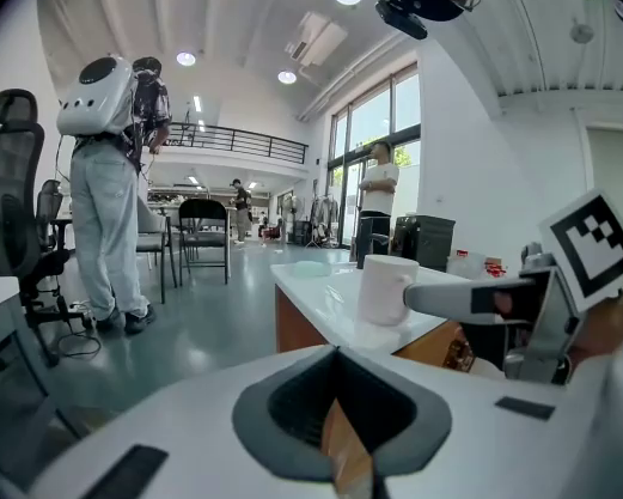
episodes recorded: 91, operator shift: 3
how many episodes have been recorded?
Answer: 91 episodes have been recorded.
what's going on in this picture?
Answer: a wrist or gripper camera looks out over a white table with a mug on it, in a bright, high-ceilinged room with a few people standing around and some chairs.
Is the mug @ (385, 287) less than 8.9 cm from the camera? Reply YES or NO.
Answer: NO
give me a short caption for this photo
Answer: gripper's view of a busy, bright workspace
